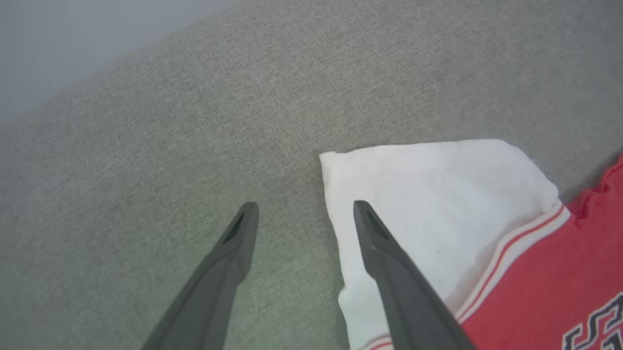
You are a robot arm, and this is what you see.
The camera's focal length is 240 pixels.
### Taking depth into account, what's the distance between the spot at x=535, y=163 and the spot at x=482, y=226? Give it in mm. Answer in a sentence.
The straight-line distance between the spot at x=535, y=163 and the spot at x=482, y=226 is 68 mm.

### please estimate depth for the spot at x=331, y=17
Give it in mm. Answer in a sentence.
The camera sees the spot at x=331, y=17 at a depth of 192 mm.

### Depth estimate for the spot at x=535, y=163, please. Give it in mm. Answer in a sentence.
Looking through the camera, the spot at x=535, y=163 is about 175 mm away.

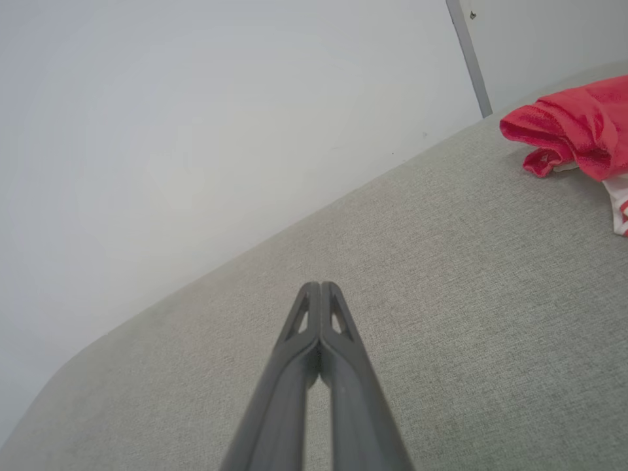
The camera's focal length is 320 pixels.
### Taking depth into account, what's the distance between the spot at x=112, y=41 and the spot at x=16, y=68? Give it in mm. Answer in a sentence.
The straight-line distance between the spot at x=112, y=41 and the spot at x=16, y=68 is 156 mm.

### please estimate depth for the spot at x=540, y=321
Give it in mm. Answer in a sentence.
The camera sees the spot at x=540, y=321 at a depth of 174 mm.

### Depth estimate for the spot at x=365, y=176, please. Give it in mm. Answer in a sentence.
Looking through the camera, the spot at x=365, y=176 is about 616 mm away.

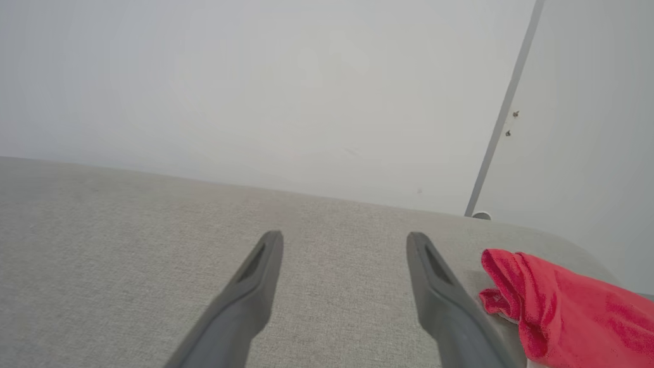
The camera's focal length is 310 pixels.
### Taking depth into account, what's the distance between the spot at x=380, y=88 and the spot at x=336, y=94? Give it in mm. Answer in a sentence.
The straight-line distance between the spot at x=380, y=88 and the spot at x=336, y=94 is 81 mm.

### please estimate depth for the spot at x=47, y=91
Give it in mm. Answer in a sentence.
The camera sees the spot at x=47, y=91 at a depth of 635 mm.

### Depth estimate for the spot at x=54, y=181, please. Give it in mm. Answer in a sentence.
Looking through the camera, the spot at x=54, y=181 is about 431 mm away.

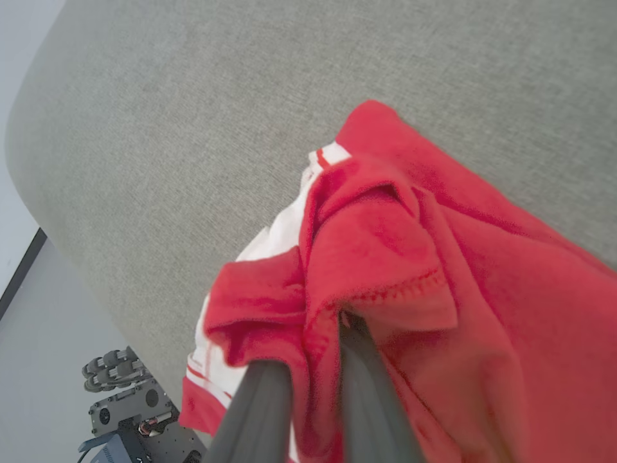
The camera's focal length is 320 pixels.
### Taking depth into account, what's the distance between the spot at x=274, y=58 and the spot at x=74, y=248? Give it in mm. Answer in a sentence.
The straight-line distance between the spot at x=274, y=58 and the spot at x=74, y=248 is 231 mm.

### please estimate depth for the spot at x=268, y=37
Give it in mm. Answer in a sentence.
The camera sees the spot at x=268, y=37 at a depth of 206 mm.

### Depth estimate for the spot at x=145, y=47, please. Give it in mm. Answer in a sentence.
Looking through the camera, the spot at x=145, y=47 is about 266 mm away.

